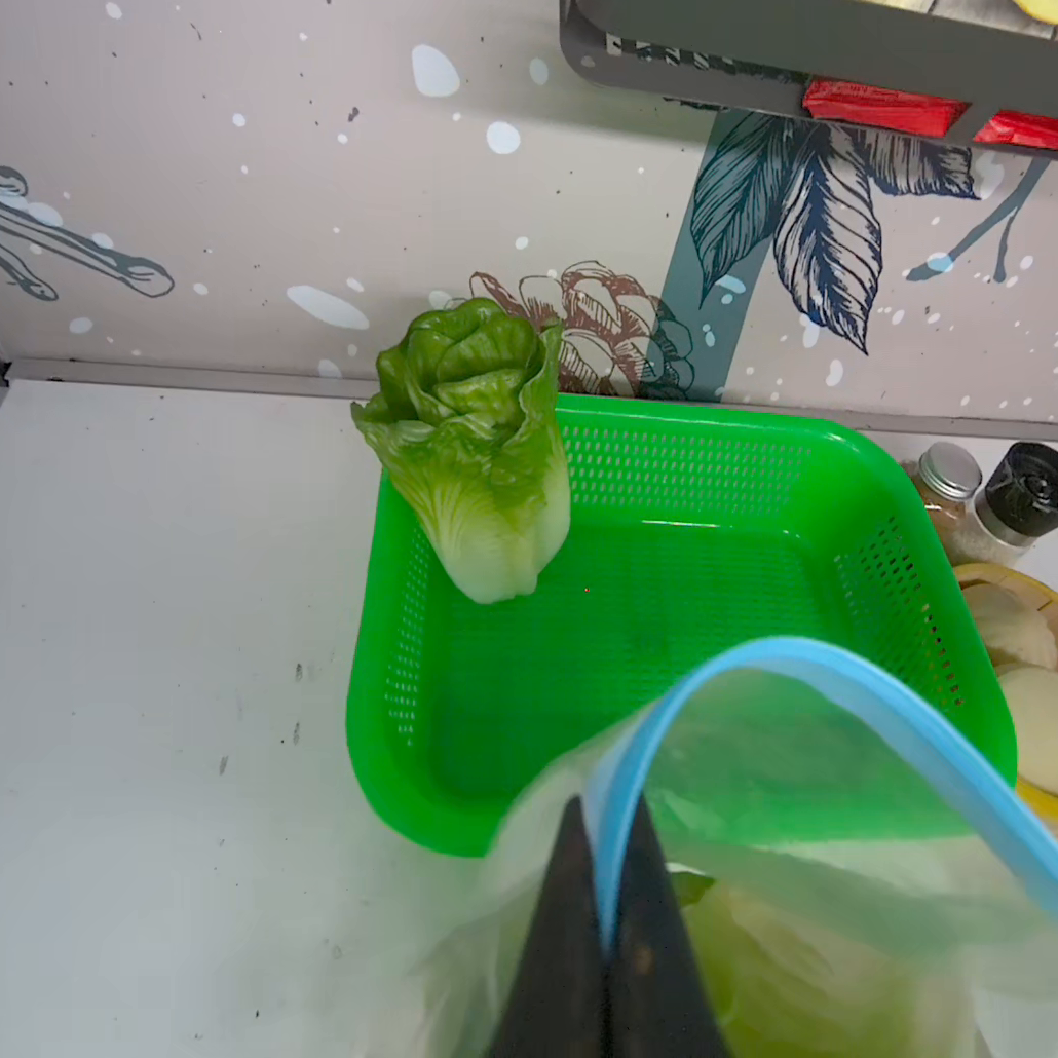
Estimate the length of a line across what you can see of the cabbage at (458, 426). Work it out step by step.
True span ≈ 16.8 cm
Endpoints: (453, 307), (467, 594)
Span in pixels = √((467 - 453)² + (594 - 307)²) = 287 px
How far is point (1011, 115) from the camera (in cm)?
34.5
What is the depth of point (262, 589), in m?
0.47
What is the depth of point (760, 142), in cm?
52.9
